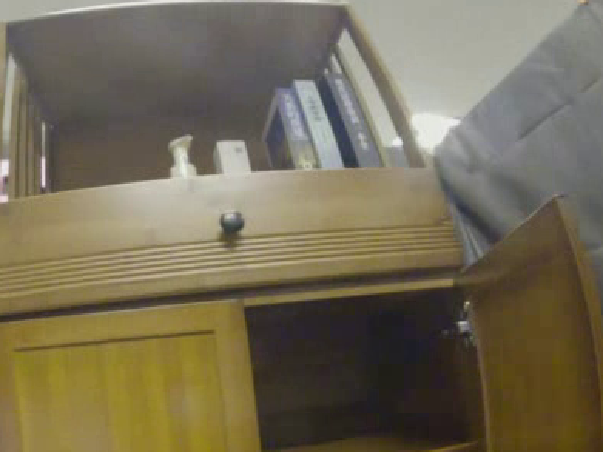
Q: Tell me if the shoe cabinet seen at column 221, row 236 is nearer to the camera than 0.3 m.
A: No.
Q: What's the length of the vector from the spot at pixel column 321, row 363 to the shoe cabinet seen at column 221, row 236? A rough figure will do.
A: Approximately 0.44 m.
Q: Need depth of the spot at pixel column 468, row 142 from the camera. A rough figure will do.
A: Approximately 1.37 m.
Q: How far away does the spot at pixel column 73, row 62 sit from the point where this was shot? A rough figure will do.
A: Approximately 0.88 m.
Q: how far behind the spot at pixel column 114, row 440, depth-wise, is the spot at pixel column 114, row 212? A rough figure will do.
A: Approximately 0.12 m.
